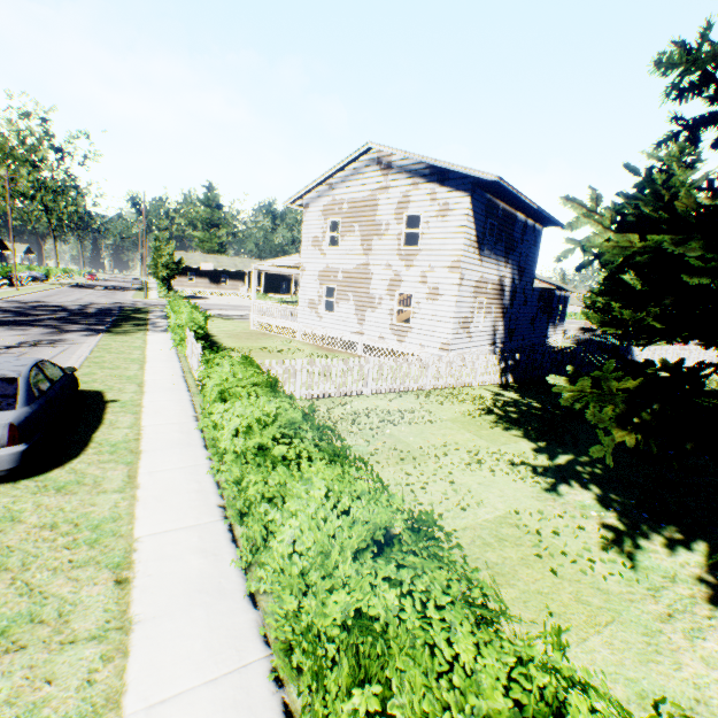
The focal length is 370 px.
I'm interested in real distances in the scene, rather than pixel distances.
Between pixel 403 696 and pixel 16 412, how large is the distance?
6879 mm

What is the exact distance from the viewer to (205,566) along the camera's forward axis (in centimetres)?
442

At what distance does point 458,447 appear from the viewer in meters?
8.74

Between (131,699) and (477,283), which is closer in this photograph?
(131,699)

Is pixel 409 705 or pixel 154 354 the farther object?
pixel 154 354

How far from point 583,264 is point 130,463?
9050 mm

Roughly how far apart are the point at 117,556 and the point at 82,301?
127ft

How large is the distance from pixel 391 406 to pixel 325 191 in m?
13.8

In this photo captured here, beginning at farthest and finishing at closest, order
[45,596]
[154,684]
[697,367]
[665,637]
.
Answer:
1. [697,367]
2. [665,637]
3. [45,596]
4. [154,684]

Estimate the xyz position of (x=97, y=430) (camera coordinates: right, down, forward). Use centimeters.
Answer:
(-554, 150, 777)

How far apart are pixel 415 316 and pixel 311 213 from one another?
906cm

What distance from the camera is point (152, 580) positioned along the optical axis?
4.16 metres

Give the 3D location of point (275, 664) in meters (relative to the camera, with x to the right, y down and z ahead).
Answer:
(-0.73, 2.68, 3.25)

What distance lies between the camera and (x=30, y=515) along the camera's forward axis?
16.5ft

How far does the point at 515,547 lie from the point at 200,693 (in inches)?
169

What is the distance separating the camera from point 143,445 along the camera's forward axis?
731cm

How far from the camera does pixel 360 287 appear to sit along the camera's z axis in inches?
745

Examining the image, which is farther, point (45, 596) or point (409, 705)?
point (45, 596)

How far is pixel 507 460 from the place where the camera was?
26.9 ft

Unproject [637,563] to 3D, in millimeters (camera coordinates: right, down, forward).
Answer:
(3967, 2909, 5286)

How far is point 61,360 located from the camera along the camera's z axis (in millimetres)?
13478

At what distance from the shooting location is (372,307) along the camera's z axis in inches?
728

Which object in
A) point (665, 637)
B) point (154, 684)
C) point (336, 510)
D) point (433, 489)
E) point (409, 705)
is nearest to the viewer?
point (409, 705)
